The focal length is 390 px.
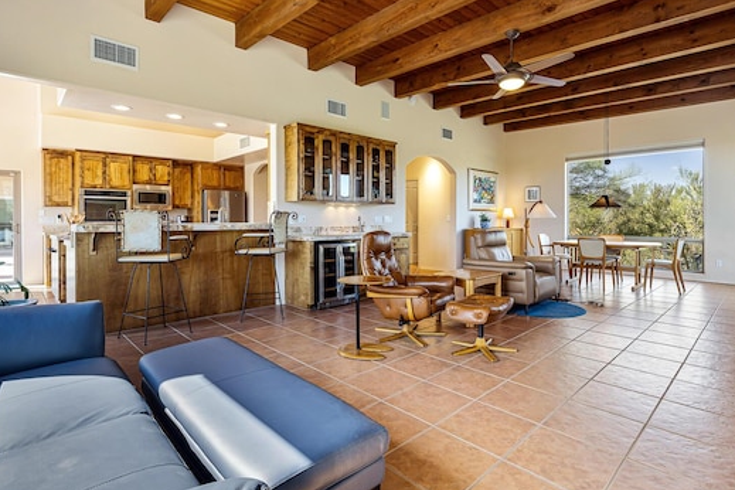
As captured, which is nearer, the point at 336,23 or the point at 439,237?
the point at 336,23

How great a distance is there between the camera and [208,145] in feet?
27.1

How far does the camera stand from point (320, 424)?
1451mm

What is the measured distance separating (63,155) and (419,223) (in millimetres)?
6710

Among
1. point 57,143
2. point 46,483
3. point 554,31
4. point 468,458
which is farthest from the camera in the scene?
point 57,143

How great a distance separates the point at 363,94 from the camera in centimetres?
601

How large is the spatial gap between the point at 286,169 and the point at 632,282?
242 inches

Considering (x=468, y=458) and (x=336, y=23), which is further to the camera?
(x=336, y=23)

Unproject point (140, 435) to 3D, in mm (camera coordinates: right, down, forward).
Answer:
(-737, 624, 1371)

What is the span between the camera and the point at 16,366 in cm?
203

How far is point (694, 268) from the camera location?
673cm

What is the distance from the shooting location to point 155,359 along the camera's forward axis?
86.0 inches

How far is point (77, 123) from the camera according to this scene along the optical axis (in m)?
6.98

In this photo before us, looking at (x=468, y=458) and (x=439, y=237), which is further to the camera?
(x=439, y=237)

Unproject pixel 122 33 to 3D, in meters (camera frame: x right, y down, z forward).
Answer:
(-2.38, -2.08, 3.97)

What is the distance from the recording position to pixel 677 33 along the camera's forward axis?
4239 millimetres

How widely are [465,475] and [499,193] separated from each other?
7.87m

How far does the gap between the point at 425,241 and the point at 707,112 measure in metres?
5.60

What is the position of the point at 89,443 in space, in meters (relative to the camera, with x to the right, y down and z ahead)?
(-0.85, 0.61, 1.30)

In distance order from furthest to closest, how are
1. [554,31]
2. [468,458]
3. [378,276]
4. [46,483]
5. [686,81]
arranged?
1. [686,81]
2. [554,31]
3. [378,276]
4. [468,458]
5. [46,483]

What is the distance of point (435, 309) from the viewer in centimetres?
355

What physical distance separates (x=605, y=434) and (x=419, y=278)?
224 cm

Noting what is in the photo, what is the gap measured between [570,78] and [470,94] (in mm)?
1638
